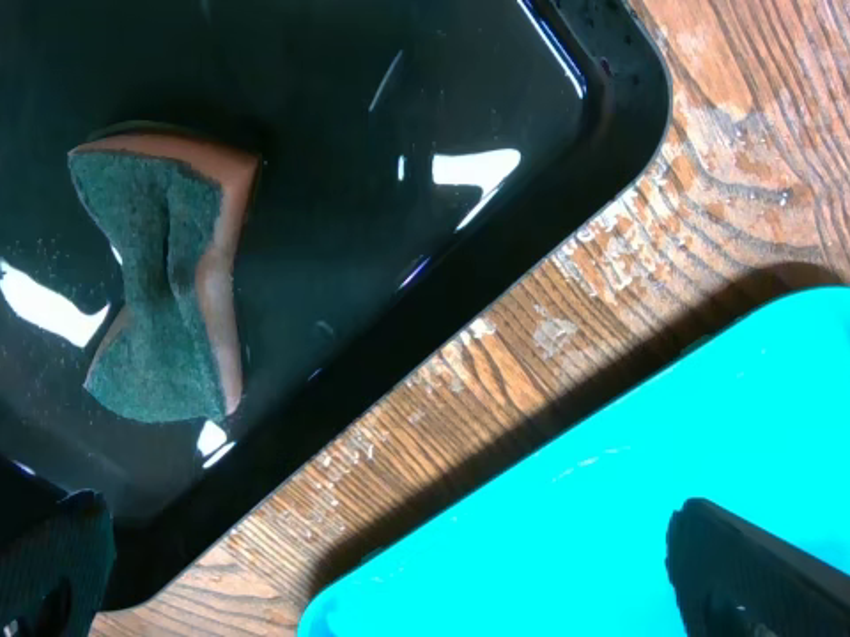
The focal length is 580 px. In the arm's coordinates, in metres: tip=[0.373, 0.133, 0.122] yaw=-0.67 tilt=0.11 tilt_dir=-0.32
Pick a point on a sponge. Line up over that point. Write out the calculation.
Sponge: at (163, 184)
Where the gripper would land: (353, 273)
Offset right in the picture ≈ -0.055 m
Offset up in the picture ≈ 0.038 m
Picture right, in the arm's axes = (cos(yaw), sin(yaw)) = (cos(-0.67), sin(-0.67)) = (0.784, -0.621)
Picture up, in the arm's axes = (-sin(yaw), cos(yaw)) = (0.621, 0.784)
Move = offset right · picture right + offset up · picture up = -0.055 · (0.784, -0.621) + 0.038 · (0.621, 0.784) = (-0.020, 0.064) m
New position = tip + move = (0.373, 0.133) + (-0.020, 0.064) = (0.353, 0.197) m
Length of the move = √((-0.020)² + 0.064²) = 0.067 m
Lined up already (within 0.02 m)? 0.067 ≥ 0.02, so no
